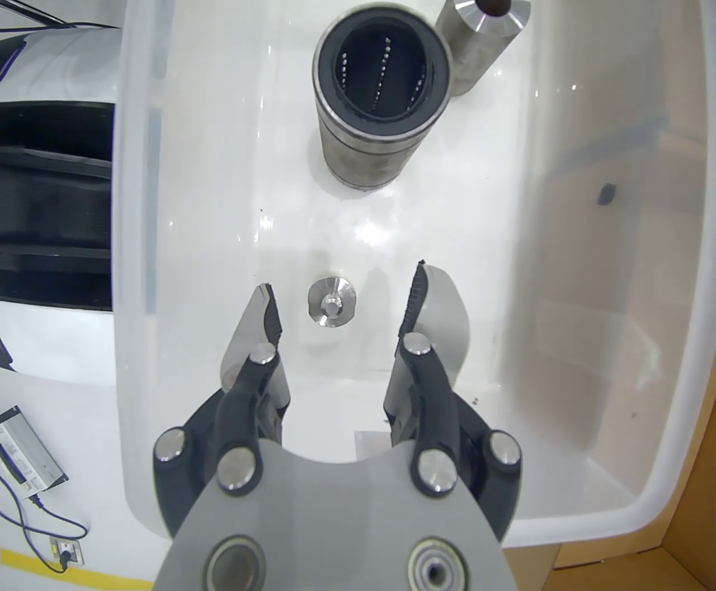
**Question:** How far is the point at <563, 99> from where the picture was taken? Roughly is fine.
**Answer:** 14 cm.

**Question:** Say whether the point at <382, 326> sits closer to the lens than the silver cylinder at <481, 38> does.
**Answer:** No.

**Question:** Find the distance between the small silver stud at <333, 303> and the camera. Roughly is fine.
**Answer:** 17 cm.

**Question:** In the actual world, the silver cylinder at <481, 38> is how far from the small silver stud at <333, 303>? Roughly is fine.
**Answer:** 15 cm.

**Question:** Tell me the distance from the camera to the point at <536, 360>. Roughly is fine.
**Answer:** 15 cm.

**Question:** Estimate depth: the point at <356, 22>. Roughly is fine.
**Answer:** 9 cm.

